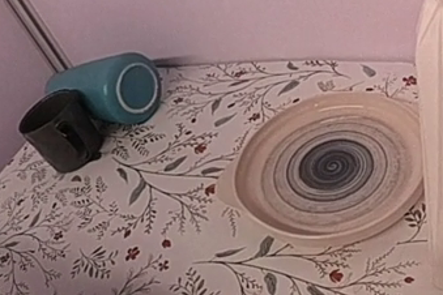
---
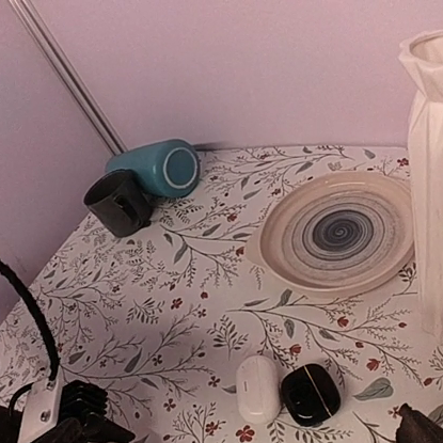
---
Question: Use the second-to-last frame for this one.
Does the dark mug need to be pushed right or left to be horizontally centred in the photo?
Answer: right

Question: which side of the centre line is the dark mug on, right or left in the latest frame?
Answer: left

